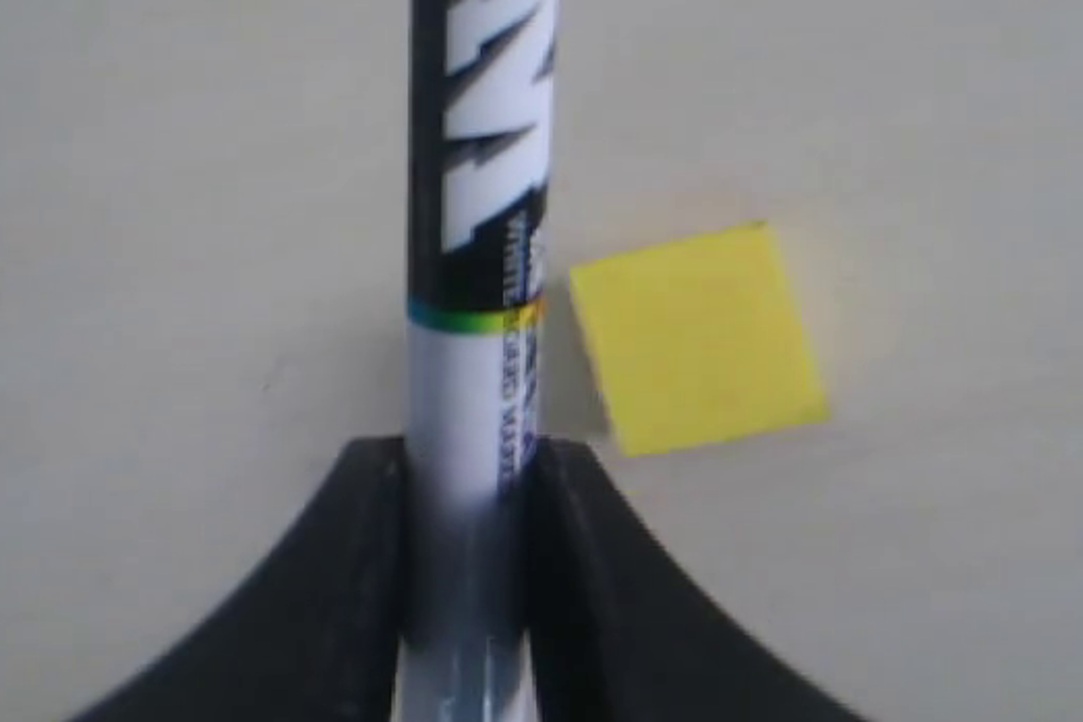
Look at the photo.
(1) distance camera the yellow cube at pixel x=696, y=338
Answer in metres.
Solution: approximately 0.295m
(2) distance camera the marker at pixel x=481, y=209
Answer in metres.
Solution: approximately 0.090m
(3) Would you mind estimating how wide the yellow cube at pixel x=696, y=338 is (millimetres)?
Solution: approximately 61mm
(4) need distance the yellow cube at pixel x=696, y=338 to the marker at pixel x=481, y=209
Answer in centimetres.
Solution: approximately 21.7cm
